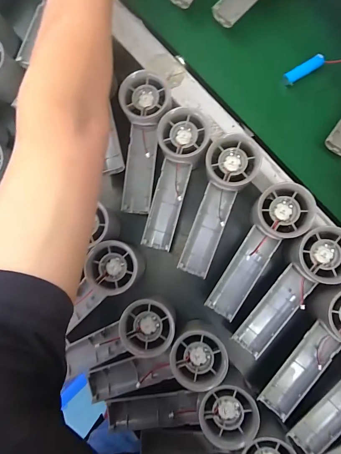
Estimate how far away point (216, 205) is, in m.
0.283
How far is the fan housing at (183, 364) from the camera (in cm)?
28.9
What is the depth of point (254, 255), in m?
0.281
